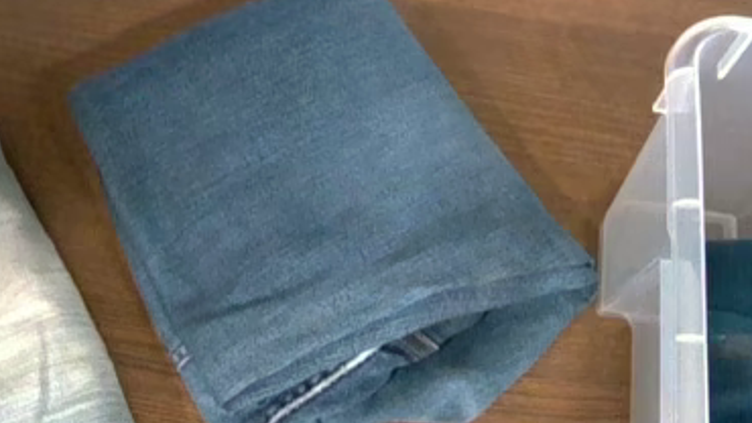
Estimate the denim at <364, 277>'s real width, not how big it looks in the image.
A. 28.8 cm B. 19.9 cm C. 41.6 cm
B. 19.9 cm
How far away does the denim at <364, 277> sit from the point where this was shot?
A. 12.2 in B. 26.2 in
A. 12.2 in
